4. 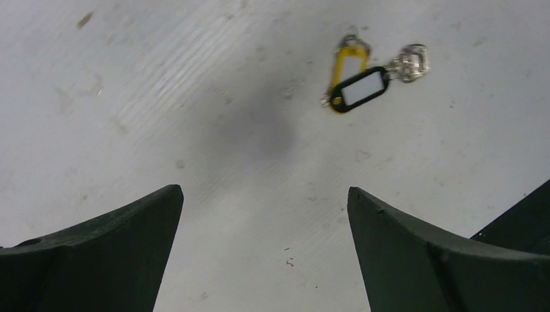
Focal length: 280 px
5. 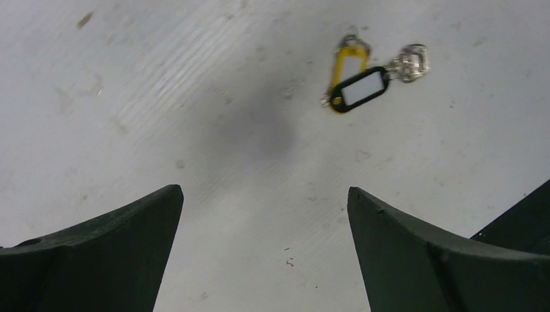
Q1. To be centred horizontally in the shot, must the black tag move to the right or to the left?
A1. Left.

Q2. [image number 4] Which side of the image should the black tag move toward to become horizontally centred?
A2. Left.

